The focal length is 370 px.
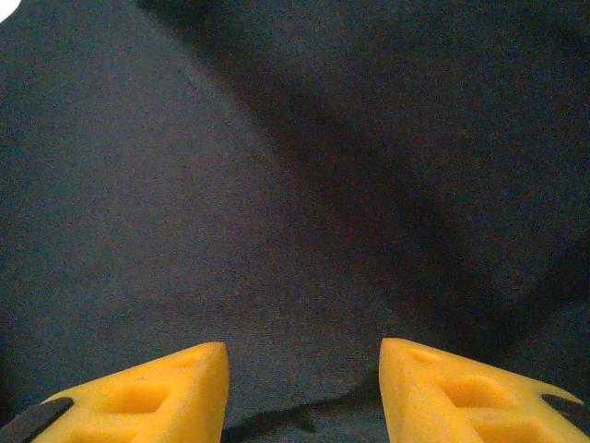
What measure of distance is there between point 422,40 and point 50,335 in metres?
0.231

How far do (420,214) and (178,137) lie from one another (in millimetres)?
110

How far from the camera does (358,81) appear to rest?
130 mm

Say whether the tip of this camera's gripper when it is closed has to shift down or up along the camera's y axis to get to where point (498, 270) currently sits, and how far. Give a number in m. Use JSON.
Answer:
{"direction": "up", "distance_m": 0.020}

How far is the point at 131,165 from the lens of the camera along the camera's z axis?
17.7 cm

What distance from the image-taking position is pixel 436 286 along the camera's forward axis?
0.119 m

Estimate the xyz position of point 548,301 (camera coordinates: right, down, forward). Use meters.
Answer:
(0.075, 0.022, 0.106)

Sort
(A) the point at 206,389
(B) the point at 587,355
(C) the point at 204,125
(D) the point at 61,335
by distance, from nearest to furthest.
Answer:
1. (A) the point at 206,389
2. (B) the point at 587,355
3. (C) the point at 204,125
4. (D) the point at 61,335

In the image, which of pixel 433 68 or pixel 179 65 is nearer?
pixel 433 68

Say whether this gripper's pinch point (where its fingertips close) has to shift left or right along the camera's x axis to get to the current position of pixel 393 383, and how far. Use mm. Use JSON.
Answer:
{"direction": "right", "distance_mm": 20}

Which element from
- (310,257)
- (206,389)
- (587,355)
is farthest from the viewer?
(310,257)

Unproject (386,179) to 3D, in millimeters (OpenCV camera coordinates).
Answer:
(32, -16, 125)

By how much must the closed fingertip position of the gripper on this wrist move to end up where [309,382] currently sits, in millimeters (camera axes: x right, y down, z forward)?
(3, 25, 44)

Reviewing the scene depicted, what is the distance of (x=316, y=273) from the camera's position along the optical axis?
0.447 ft

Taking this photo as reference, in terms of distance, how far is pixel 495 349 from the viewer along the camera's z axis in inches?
4.39

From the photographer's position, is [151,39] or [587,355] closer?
[587,355]

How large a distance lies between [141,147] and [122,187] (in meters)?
0.023

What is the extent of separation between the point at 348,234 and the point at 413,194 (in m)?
0.027

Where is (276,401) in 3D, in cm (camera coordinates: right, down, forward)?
(-0.7, 6.9, 14.2)

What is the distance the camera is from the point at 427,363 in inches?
2.94

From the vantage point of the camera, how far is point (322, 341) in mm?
135

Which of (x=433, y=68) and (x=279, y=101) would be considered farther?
(x=279, y=101)

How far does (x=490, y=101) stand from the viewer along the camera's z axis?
11.3 cm

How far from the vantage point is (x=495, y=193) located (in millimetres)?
112

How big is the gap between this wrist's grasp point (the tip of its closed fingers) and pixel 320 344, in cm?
4.4

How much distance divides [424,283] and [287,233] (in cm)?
5.3

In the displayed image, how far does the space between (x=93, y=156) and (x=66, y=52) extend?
0.063 m
